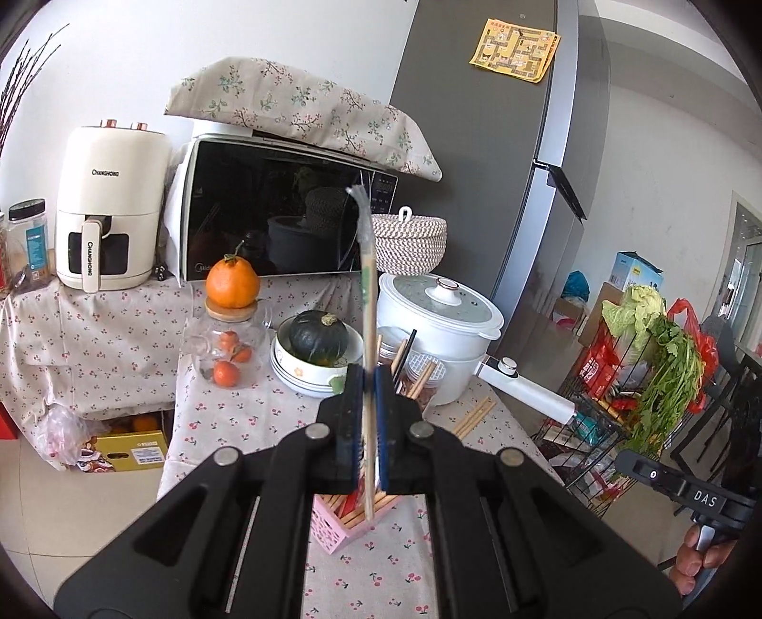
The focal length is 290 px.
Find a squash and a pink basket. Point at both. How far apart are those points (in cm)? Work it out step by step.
Squash: at (318, 336), depth ≈ 44.4 cm
Pink basket: at (326, 527), depth ≈ 21.1 cm
Difference across the image ≈ 16.1 cm
Depth difference = 44.4 − 21.1 = 23.3 cm
Distance = √(difference across the image² + depth difference²) = √(16.1² + 23.3²) = 28.3 cm
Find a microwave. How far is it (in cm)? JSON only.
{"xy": [274, 201], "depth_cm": 47.9}
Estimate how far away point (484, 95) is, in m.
0.599
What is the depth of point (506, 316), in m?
0.660
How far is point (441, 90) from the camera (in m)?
0.689
